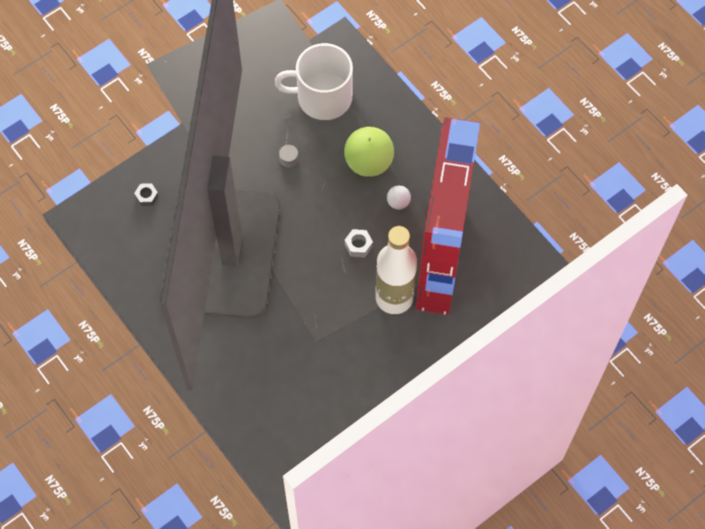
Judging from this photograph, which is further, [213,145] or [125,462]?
[125,462]

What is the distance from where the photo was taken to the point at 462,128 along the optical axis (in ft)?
7.028

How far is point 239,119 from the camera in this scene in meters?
2.483

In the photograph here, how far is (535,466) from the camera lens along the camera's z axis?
2.896m

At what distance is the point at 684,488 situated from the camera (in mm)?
3041

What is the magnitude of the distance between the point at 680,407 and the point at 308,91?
118.6 cm

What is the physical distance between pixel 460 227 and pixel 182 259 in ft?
1.298

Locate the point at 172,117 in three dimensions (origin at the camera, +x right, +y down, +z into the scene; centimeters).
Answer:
(-41.2, -33.5, 338.6)

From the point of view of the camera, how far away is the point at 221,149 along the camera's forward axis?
224.0 cm

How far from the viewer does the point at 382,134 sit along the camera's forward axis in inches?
94.31

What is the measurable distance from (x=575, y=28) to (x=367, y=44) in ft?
3.544

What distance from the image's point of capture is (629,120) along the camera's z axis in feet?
11.110

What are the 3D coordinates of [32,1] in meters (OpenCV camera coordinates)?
(-0.758, -0.623, 3.511)

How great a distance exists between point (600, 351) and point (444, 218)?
46.1cm

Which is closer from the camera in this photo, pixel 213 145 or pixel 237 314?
pixel 213 145

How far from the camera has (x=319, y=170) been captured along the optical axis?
244.5 cm

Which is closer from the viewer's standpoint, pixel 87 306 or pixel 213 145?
pixel 213 145
